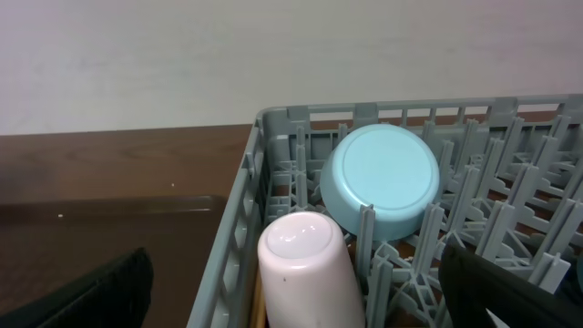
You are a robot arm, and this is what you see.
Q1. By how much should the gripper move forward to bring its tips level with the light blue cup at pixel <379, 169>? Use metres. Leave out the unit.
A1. 0.169

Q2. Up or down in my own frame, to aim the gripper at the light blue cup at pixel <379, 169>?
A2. down

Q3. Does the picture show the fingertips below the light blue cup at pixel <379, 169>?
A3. yep

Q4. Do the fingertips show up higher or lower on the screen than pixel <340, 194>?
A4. lower

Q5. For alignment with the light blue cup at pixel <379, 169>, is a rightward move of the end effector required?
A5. yep

